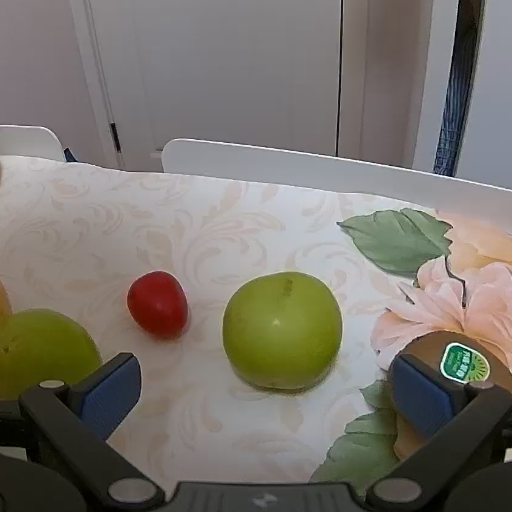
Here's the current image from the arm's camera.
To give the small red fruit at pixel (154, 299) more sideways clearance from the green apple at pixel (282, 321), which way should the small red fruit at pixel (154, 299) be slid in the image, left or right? left
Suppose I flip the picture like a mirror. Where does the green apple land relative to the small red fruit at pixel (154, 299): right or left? left
